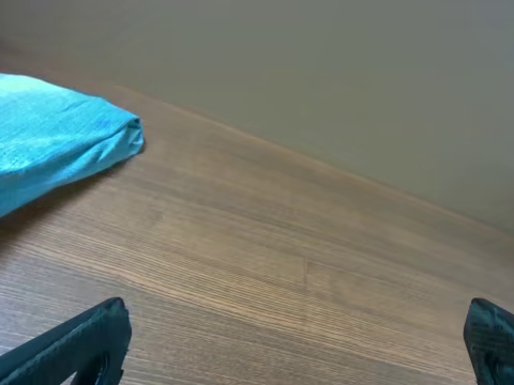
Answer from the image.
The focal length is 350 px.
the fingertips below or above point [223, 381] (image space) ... above
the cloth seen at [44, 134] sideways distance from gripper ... 25 centimetres to the left
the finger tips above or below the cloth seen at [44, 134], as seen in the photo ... below
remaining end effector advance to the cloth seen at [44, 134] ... 26 centimetres
